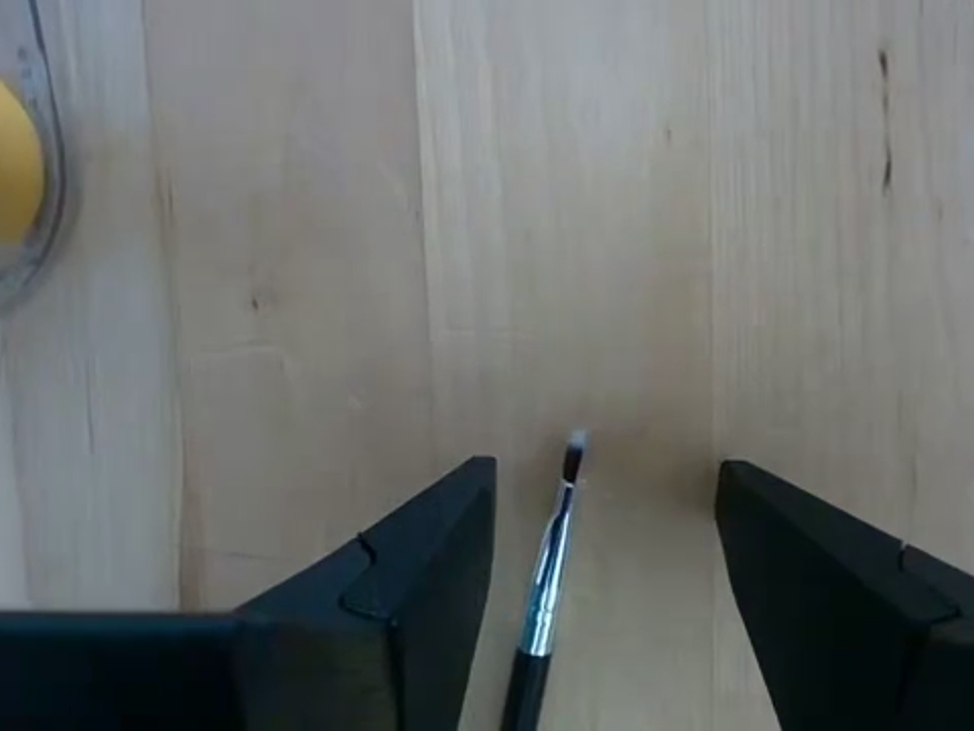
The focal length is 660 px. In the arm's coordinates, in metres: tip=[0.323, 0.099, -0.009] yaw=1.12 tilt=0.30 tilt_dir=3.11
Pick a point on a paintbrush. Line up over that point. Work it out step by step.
Paintbrush: at (550, 569)
Going straight down, the gripper lands at: (607, 483)
Error right in the picture ≈ -0.009 m
Error up in the picture ≈ -0.016 m
Picture right, in the arm's axes = (cos(yaw), sin(yaw)) = (cos(1.12), sin(1.12)) = (0.436, 0.900)
Picture up, in the arm's axes = (-sin(yaw), cos(yaw)) = (-0.900, 0.436)
Move = error right * picture right + error up * picture up = -0.009 * (0.436, 0.900) + (-0.016) * (-0.900, 0.436) = (0.010, -0.015) m
Goal = tip + move = (0.323, 0.099) + (0.010, -0.015) = (0.333, 0.084) m
Distance to move = sqrt(0.010^2 + (-0.015)^2) = 0.018 m
Already lined up (within 0.02 m)? 0.018 < 0.02, so yes
